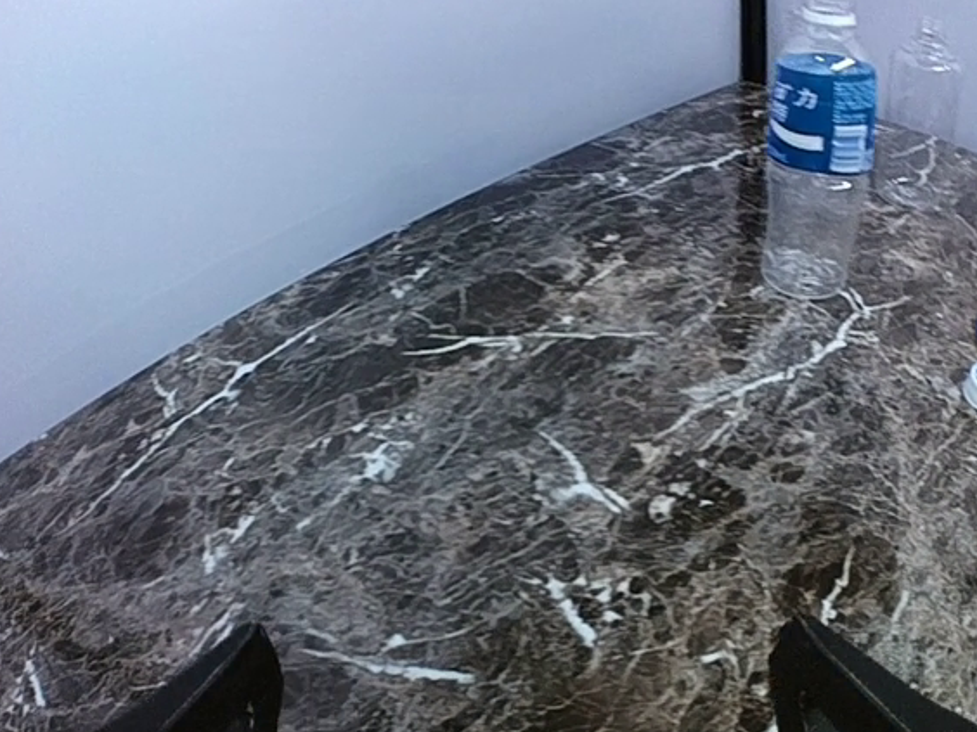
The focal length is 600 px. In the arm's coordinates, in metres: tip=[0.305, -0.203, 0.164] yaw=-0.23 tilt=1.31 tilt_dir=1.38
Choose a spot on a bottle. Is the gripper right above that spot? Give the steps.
Bottle: pixel (823, 87)
Spot straight below the gripper: below the image
Gap right in the image ≈ 0.178 m
Gap up in the image ≈ 0.278 m
Image right, in the arm's axes = (cos(yaw), sin(yaw)) = (cos(-0.23), sin(-0.23)) = (0.974, -0.228)
Image up, in the arm's axes = (-sin(yaw), cos(yaw)) = (0.228, 0.974)
Move = gap right * image right + gap up * image up = 0.178 * (0.974, -0.228) + 0.278 * (0.228, 0.974) = (0.237, 0.230) m
Goal = tip + move = (0.305, -0.203) + (0.237, 0.230) = (0.542, 0.027) m
Distance to move = sqrt(0.237^2 + 0.230^2) = 0.330 m
Lined up (within 0.02 m)? 0.330 >= 0.02, so no
